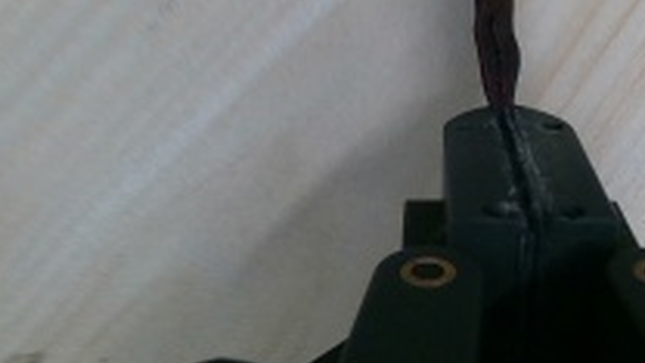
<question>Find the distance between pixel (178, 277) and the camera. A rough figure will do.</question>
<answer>13 cm</answer>
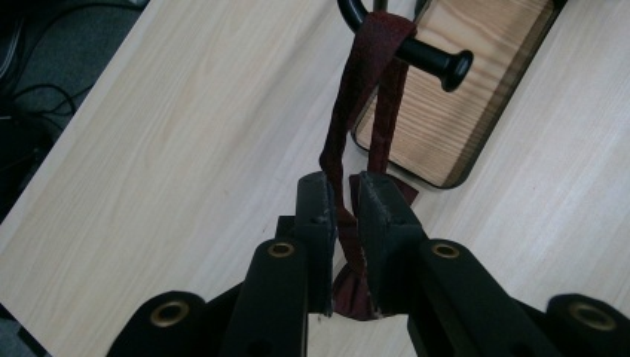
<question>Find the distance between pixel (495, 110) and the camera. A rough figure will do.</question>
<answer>26 cm</answer>
